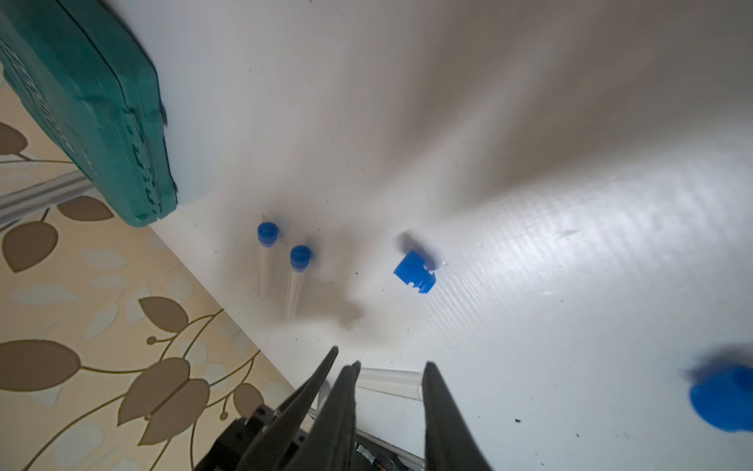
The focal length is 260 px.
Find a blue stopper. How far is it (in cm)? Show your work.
Location: (411, 272)
Edge pixels: (402, 261), (432, 286)
Size in pixels = sqrt((432 - 402)^2 + (286 - 261)^2) = 39 px
Real size: about 2.1 cm
Depth = focal length * real size / size in pixels = 260 * 2.1 / 39 = 14.0 cm
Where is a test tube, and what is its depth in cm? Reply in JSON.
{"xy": [268, 231], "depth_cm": 22.1}
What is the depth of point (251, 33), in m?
0.13
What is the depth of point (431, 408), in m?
0.07
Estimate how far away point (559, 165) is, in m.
0.09
